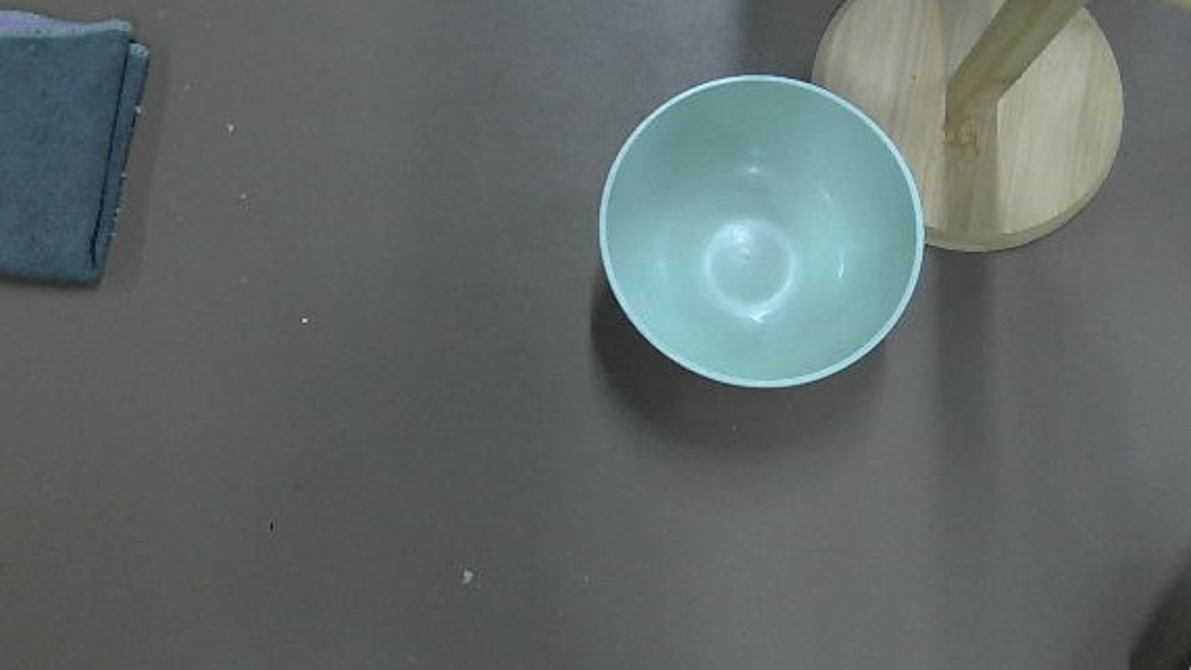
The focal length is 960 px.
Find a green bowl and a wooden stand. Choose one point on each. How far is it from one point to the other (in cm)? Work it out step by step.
Green bowl: pixel (765, 232), depth ≈ 44.6 cm
Wooden stand: pixel (979, 57), depth ≈ 41.4 cm
Difference in the image plane ≈ 11.5 cm
Depth difference = 44.6 - 41.4 = 3.2 cm
Total distance = sqrt(difference in the image plane^2 + depth difference^2) = sqrt(11.5^2 + 3.2^2) = 11.9 cm
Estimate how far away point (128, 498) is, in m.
0.43
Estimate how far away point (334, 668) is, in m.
0.41
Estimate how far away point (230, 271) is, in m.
0.45
